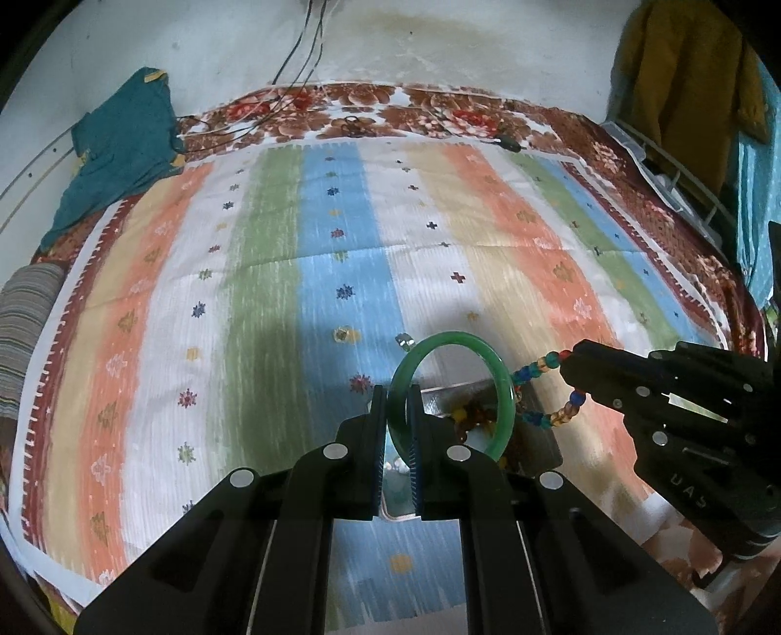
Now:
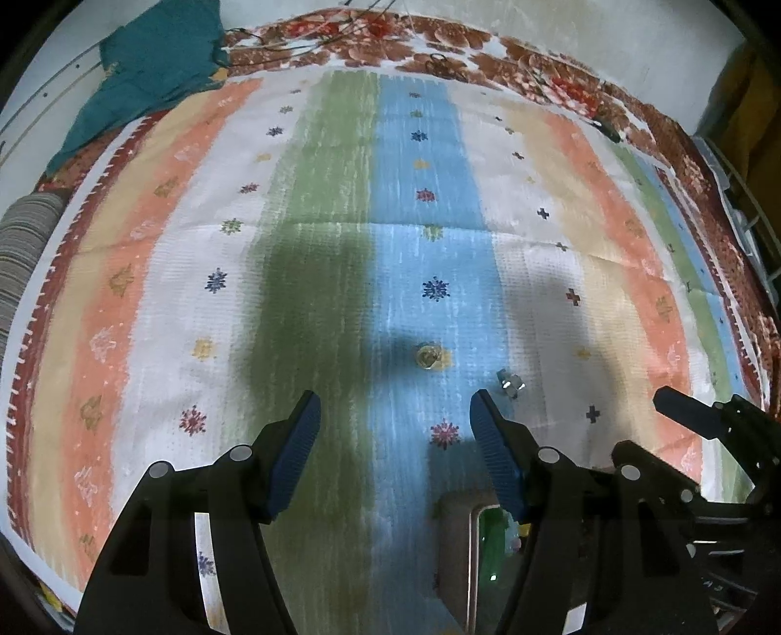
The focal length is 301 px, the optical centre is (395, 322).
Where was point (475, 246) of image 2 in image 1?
[373, 259]
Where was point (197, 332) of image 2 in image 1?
[188, 344]
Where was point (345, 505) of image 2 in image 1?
[292, 439]
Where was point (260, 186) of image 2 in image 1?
[222, 246]
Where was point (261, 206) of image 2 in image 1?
[224, 260]
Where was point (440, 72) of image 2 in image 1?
[353, 132]
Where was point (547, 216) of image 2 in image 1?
[435, 226]
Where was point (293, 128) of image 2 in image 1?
[241, 202]
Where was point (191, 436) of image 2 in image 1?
[186, 408]
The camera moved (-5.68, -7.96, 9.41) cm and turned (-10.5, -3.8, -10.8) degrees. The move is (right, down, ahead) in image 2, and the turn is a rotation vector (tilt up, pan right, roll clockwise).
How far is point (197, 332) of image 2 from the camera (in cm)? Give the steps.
Match in image 1: (188, 344)
Lens distortion: too large to triangulate
Estimated depth ≈ 20.3 cm
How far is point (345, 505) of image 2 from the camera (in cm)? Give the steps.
Match in image 1: (292, 439)
Lens distortion: too large to triangulate
Estimated depth ≈ 17.1 cm
